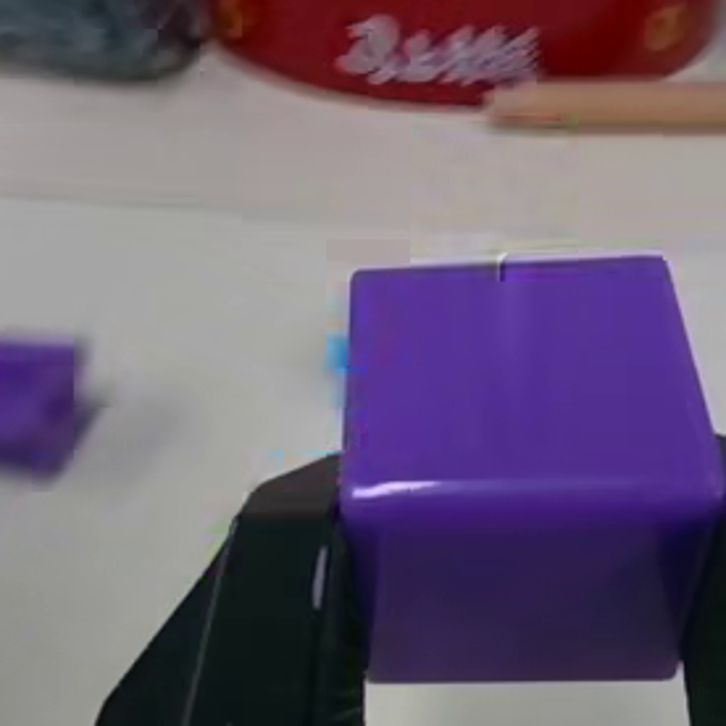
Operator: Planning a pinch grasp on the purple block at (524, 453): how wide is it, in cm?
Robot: Close to 2.9 centimetres.
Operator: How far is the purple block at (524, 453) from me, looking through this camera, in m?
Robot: It's 0.078 metres away.
